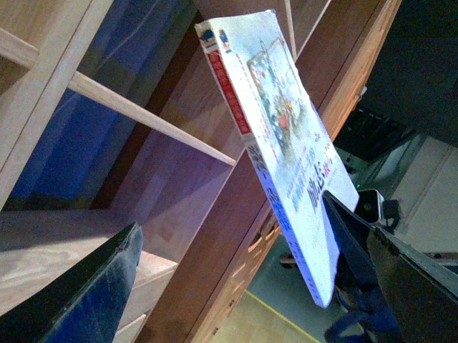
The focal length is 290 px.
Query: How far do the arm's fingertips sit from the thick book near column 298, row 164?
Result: About 13.3 cm.
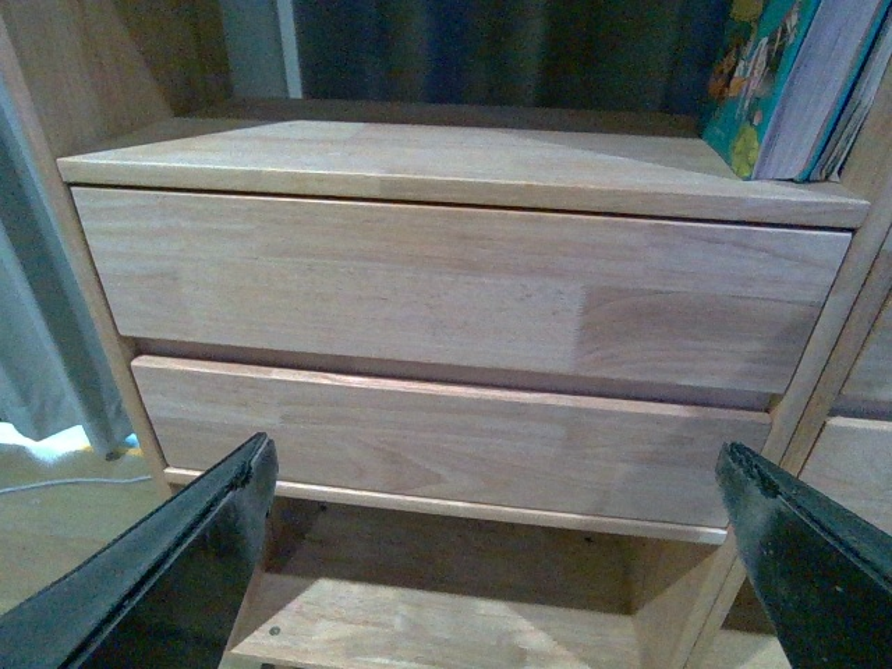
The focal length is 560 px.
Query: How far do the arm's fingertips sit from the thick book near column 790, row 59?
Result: About 36.3 cm.
